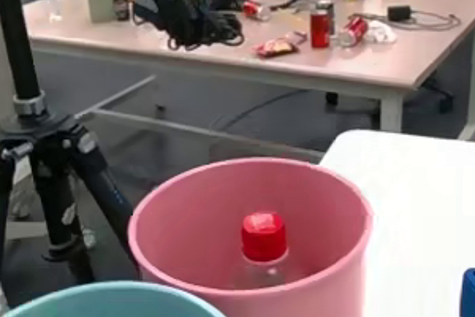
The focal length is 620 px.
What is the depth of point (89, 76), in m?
4.015
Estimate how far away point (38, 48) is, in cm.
218.0
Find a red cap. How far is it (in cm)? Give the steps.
Pixel: (258, 235)
Endpoints: (263, 213), (263, 262)
Size in the image = 262 − 213 = 49 px
Real size ≈ 3.4 cm
Depth = focal length × real size ÷ size in the image = 620 × 3.4 ÷ 49 = 43.0 cm
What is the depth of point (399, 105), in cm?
153.8
